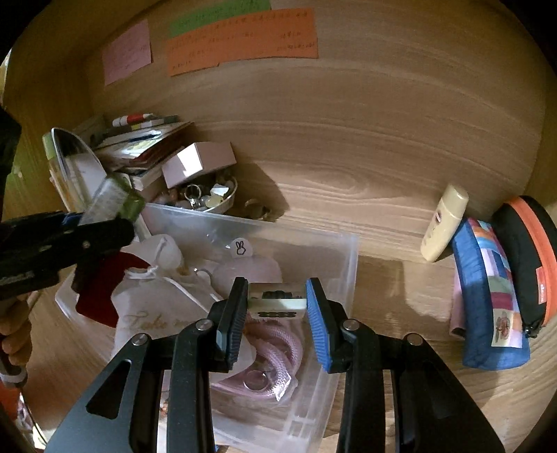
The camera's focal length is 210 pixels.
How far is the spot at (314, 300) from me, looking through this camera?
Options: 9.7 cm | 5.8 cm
9.7 cm
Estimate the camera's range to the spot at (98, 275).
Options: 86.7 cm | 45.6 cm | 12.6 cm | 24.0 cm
12.6 cm
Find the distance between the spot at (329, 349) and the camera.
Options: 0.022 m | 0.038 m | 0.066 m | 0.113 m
0.066 m
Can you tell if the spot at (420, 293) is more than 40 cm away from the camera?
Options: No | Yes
No
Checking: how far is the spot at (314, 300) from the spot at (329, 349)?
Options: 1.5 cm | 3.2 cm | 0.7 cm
3.2 cm
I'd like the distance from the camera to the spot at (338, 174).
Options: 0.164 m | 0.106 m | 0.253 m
0.253 m
